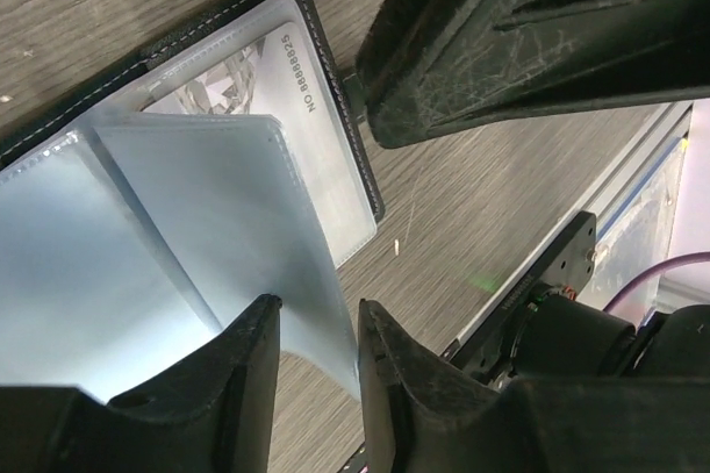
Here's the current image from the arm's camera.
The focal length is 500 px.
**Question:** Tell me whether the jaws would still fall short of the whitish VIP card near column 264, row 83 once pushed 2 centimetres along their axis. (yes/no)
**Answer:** yes

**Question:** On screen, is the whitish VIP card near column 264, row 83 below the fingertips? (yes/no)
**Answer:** no

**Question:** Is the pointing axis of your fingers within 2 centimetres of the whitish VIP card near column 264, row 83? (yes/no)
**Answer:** no

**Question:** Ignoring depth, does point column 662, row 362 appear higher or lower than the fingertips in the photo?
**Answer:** lower

